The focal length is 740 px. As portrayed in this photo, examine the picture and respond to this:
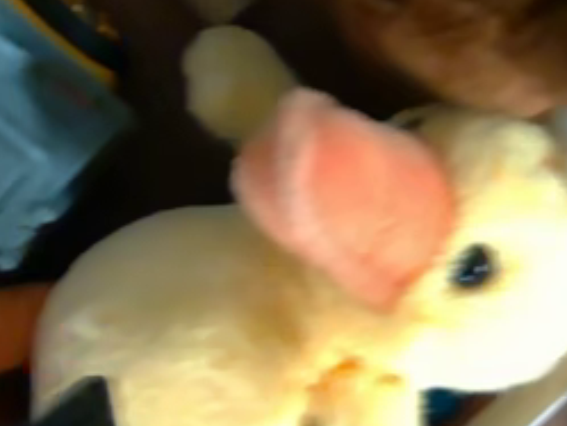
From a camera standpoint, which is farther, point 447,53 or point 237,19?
point 237,19

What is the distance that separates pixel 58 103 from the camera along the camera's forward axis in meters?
0.144

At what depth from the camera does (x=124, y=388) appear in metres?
0.141

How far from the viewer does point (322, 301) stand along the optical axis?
0.134 meters

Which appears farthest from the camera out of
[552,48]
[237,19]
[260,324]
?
[237,19]

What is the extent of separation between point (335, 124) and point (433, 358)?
0.155 feet

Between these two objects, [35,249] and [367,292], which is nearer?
[367,292]

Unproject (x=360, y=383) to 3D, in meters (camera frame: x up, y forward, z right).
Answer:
(-0.031, 0.137, 0.014)

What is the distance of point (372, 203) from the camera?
0.373ft

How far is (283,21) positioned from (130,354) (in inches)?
3.81

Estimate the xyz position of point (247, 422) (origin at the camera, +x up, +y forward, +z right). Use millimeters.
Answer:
(-38, 139, -6)

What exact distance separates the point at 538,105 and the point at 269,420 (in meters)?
0.074

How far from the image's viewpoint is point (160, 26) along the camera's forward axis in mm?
194

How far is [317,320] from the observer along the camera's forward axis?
0.136 m

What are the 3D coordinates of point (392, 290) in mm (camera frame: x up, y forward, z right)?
(-13, 123, 18)

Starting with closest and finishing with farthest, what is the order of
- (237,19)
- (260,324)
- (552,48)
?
(552,48), (260,324), (237,19)

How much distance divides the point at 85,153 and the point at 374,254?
0.061 m

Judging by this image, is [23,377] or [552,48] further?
[23,377]

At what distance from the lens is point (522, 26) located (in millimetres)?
114

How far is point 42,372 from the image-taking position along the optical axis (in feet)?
0.495

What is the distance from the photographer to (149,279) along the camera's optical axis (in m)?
0.145

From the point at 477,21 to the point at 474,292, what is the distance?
0.150 feet
